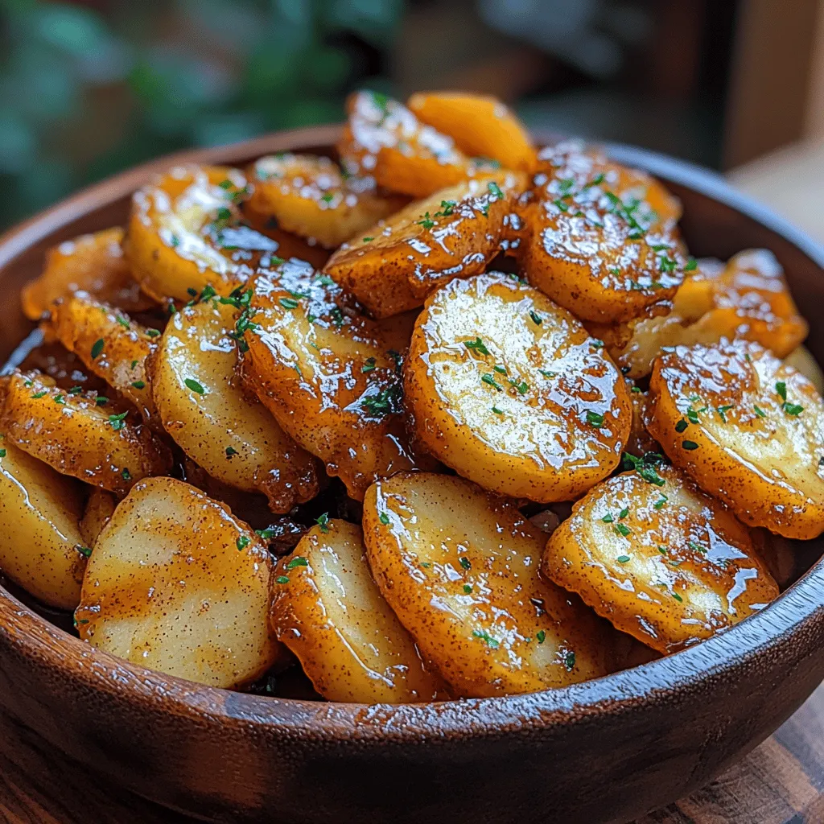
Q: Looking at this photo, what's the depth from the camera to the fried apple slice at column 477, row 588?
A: 31.2 centimetres
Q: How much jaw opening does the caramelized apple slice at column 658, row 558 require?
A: 4.6 centimetres
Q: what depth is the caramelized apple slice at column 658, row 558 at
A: 32.0 centimetres
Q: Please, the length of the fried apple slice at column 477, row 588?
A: 5.6 centimetres
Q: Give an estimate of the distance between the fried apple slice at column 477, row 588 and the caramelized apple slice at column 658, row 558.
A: 3.9 centimetres
